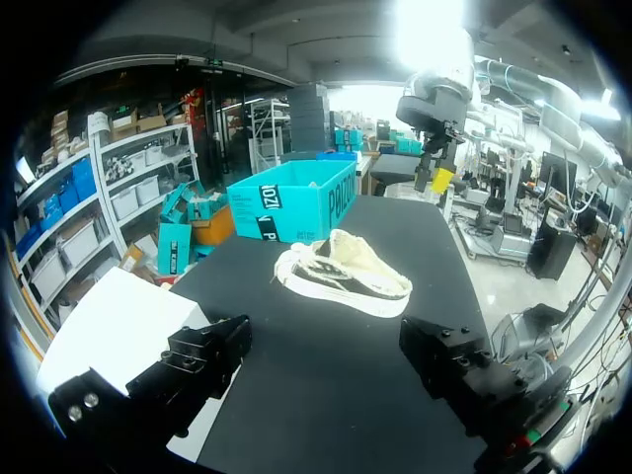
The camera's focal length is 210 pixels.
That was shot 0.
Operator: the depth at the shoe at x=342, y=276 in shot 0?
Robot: about 31.8 centimeters
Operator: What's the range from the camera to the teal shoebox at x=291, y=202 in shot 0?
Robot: about 48.9 centimeters
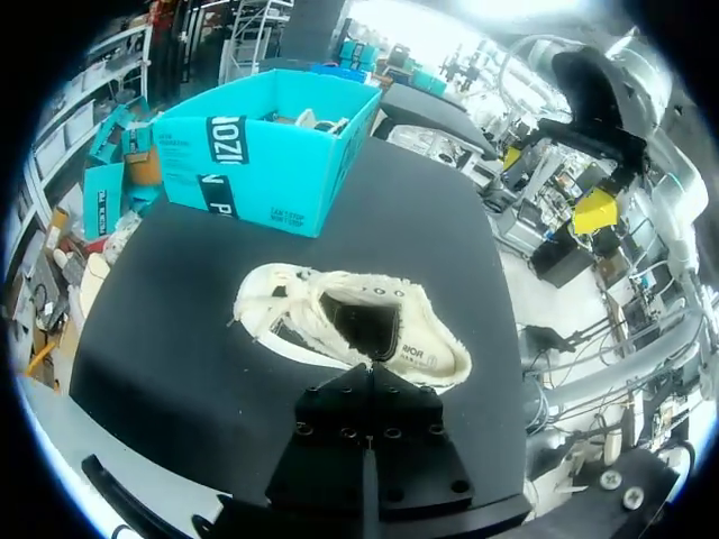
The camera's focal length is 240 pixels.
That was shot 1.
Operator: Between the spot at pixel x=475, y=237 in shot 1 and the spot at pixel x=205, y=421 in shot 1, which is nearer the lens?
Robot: the spot at pixel x=205, y=421 in shot 1
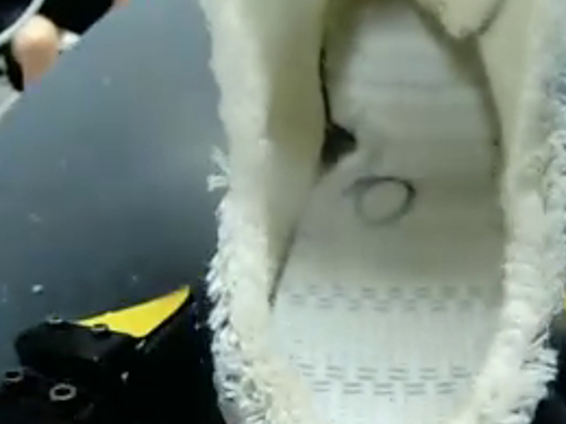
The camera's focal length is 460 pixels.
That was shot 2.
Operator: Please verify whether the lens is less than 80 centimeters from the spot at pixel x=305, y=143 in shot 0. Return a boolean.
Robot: false
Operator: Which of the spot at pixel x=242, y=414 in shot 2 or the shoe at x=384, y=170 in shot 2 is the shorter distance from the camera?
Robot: the spot at pixel x=242, y=414 in shot 2
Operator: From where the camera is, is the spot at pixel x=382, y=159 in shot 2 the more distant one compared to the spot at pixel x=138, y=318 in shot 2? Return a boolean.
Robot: true
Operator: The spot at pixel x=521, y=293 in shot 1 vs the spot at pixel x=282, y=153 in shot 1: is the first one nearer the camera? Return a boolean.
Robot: false
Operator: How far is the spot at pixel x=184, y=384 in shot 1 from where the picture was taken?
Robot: about 17.9 centimeters
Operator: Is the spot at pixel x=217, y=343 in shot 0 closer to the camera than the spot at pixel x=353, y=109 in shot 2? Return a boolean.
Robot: true
